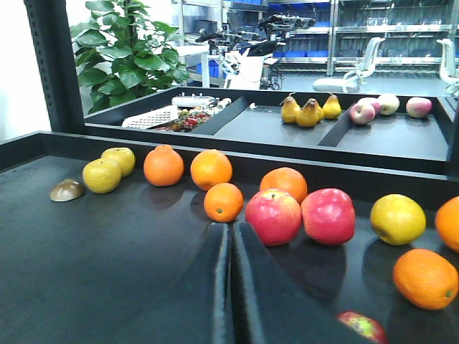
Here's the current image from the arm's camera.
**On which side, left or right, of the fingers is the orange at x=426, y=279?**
right

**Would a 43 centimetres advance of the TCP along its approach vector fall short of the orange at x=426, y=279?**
no

